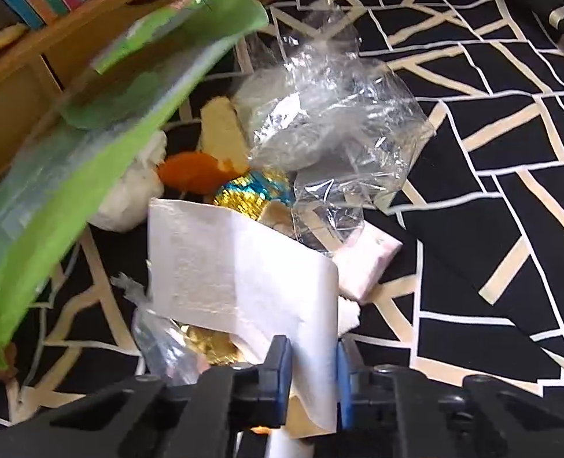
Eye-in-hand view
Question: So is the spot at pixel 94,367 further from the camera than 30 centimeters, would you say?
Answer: no

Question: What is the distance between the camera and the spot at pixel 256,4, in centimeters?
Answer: 24.2 centimeters

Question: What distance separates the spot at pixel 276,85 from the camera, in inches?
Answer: 9.8 inches

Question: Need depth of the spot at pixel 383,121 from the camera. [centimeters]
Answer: 24.8 centimeters

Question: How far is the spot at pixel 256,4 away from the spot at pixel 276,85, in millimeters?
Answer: 55 millimeters

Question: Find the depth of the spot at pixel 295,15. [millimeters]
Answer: 356 millimeters

